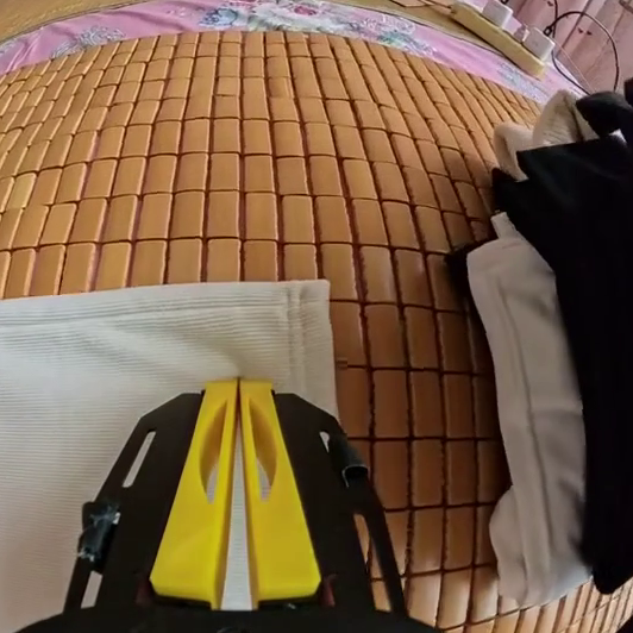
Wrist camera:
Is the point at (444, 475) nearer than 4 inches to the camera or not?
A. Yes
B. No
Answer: B
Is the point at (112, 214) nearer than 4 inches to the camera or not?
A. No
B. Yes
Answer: A
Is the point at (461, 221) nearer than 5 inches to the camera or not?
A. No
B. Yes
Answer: A
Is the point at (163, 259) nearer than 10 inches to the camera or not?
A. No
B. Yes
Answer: B
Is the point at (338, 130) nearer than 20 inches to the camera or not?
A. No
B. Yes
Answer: B
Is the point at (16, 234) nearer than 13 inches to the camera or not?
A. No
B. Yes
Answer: B
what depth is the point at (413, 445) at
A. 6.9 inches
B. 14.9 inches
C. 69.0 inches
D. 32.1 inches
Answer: A
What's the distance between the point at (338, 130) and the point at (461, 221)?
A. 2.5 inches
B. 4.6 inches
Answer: B
